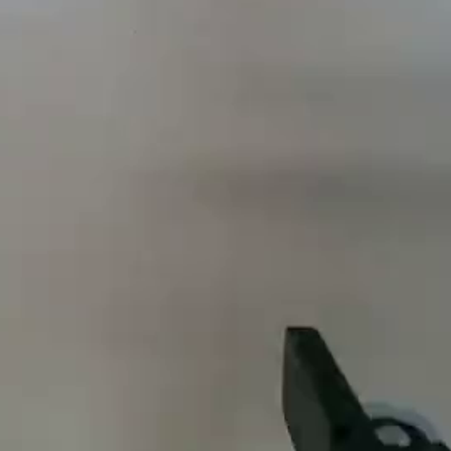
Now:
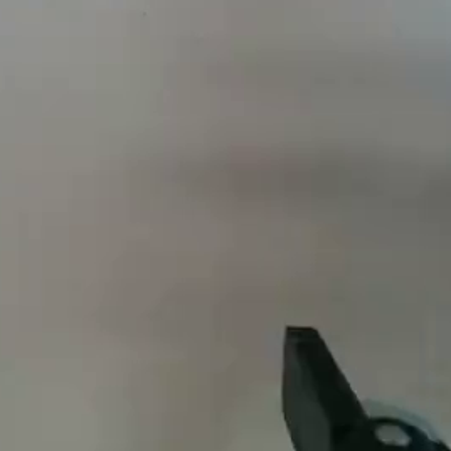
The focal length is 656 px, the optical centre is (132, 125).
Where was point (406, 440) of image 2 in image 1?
on the gripper
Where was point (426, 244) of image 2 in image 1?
[421, 259]
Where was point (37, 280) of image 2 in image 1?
[32, 301]
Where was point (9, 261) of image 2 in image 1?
[4, 282]
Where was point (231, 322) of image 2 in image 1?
[227, 340]
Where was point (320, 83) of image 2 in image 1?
[311, 99]
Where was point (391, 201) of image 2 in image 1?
[385, 216]
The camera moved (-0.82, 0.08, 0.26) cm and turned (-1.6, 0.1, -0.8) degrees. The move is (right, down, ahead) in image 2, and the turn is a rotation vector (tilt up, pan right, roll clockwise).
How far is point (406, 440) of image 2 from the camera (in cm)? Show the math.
Match in image 1: it moves with the camera, so can't triangulate
Depth by eye ≈ 9.4 cm
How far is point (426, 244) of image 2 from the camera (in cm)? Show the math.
Match in image 1: (421, 259)
Lens distortion: small
With the camera's turn undone = (421, 259) rotated by (1.6, -0.1, 0.8) degrees = (416, 244)
Disparity in x = 416 − 426 = -10 px
Pixels from centre = 416 − 132 = 284 px
Depth = (focal length × move right − pixels from centre × move ahead) ÷ disparity = (656 × (-0.82) − 284 × 0.26) ÷ (-10) = (-537.92 − 73.84) ÷ (-10) = -611.76 ÷ (-10) = 61.2 cm
